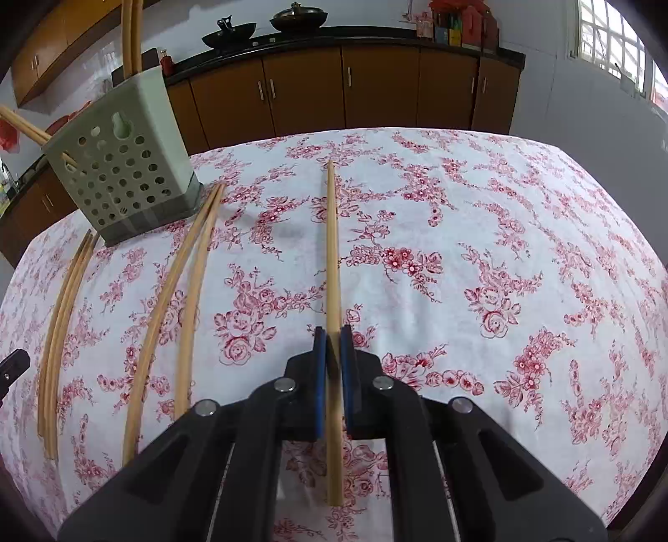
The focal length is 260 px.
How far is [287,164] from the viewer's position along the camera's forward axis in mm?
244

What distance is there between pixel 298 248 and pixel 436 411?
131 mm

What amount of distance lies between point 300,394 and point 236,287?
95 mm

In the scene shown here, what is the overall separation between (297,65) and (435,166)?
1.113 meters

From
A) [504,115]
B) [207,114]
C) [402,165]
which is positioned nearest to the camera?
[402,165]

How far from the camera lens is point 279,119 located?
110.8 centimetres

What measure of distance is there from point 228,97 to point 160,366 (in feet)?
4.243

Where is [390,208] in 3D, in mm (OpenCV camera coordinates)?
(45, -50, 191)

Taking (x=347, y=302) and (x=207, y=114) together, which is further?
(x=207, y=114)

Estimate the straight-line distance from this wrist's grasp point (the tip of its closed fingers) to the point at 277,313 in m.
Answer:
0.036

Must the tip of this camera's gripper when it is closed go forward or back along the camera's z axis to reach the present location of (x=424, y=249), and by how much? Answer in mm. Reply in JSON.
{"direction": "forward", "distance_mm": 33}

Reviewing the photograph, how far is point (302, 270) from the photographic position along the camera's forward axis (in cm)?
15.7

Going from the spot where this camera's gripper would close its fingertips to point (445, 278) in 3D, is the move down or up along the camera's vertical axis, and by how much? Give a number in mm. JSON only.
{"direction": "up", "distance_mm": 32}

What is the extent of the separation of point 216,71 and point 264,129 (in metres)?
0.415

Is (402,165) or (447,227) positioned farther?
(402,165)

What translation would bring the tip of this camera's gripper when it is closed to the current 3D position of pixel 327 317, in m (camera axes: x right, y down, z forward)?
(-0.004, -0.012, 0.005)

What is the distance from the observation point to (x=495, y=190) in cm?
20.6

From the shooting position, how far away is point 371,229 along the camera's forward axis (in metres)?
0.178

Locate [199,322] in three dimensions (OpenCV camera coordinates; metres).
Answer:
(-0.080, 0.030, 0.137)

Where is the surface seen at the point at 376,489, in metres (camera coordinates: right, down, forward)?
(0.019, 0.094, 0.080)

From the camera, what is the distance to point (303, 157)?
0.253m

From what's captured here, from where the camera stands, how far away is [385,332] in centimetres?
12.8

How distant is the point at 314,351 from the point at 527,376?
11.6cm

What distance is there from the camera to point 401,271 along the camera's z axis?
5.97 inches

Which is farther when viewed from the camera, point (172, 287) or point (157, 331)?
point (172, 287)

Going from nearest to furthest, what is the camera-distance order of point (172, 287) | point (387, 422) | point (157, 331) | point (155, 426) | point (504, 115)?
point (387, 422)
point (155, 426)
point (157, 331)
point (172, 287)
point (504, 115)

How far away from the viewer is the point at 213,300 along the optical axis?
0.481 ft
